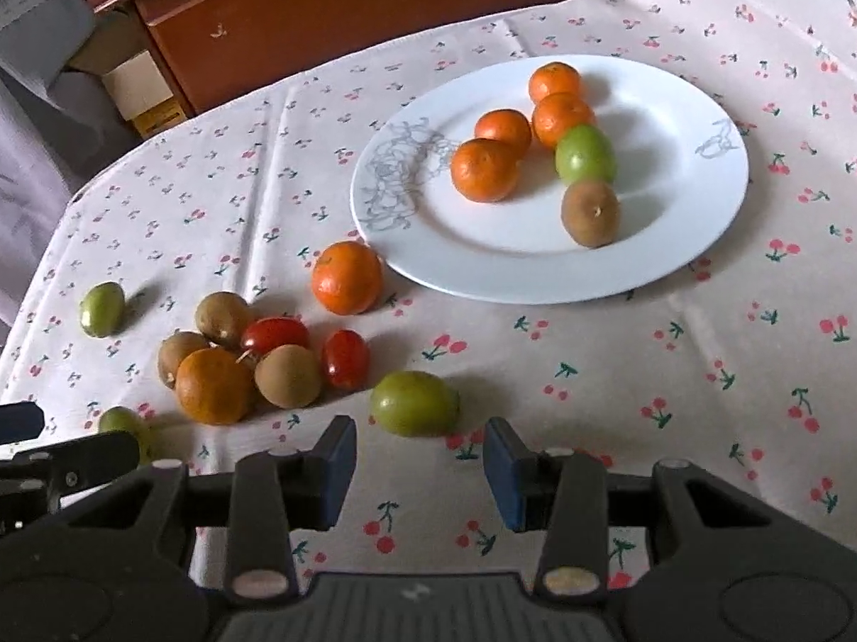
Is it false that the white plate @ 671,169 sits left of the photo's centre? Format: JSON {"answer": "yes"}
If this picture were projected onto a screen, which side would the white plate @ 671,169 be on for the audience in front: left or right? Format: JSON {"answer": "right"}
